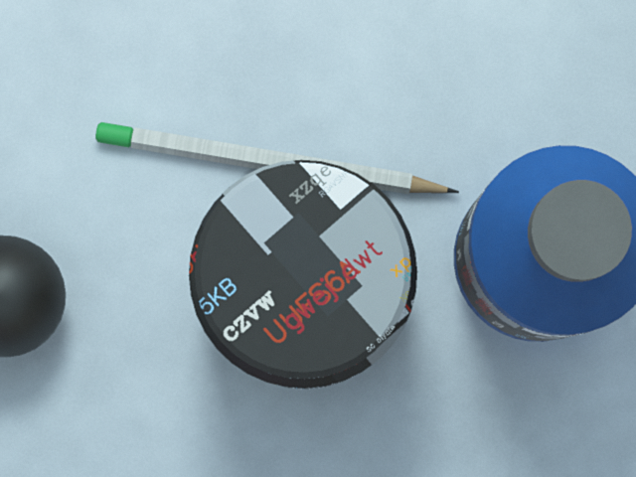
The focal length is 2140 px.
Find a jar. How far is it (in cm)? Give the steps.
Location: (303, 273)
Endpoints: (222, 193), (383, 354)
Size in the image = √((383 − 222)² + (354 − 193)²) = 228 px
Actual size ≈ 7.4 cm
Depth = focal length × actual size / size in the image = 2140 × 7.4 / 228 = 69.5 cm
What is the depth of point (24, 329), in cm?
73.2
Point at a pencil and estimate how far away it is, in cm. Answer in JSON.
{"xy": [250, 156], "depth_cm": 76.6}
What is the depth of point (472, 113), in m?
0.775
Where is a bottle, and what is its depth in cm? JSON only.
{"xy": [551, 245], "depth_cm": 63.9}
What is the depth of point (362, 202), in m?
0.673
